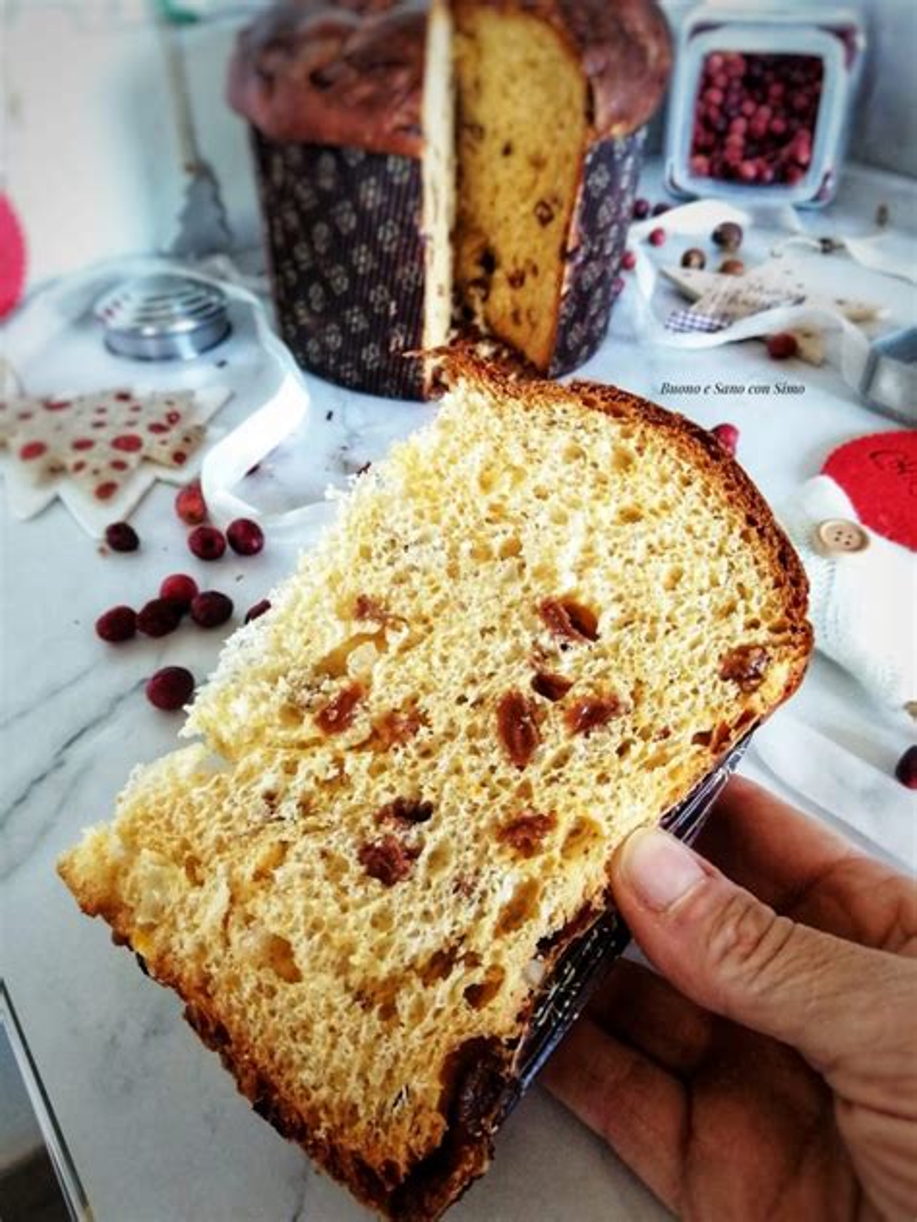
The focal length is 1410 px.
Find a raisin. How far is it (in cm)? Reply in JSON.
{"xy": [517, 727], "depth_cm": 29.4}
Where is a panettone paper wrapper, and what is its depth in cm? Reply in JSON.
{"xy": [598, 952], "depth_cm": 30.3}
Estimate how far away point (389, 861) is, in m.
0.28
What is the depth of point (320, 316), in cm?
42.9
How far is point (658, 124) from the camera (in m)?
0.40
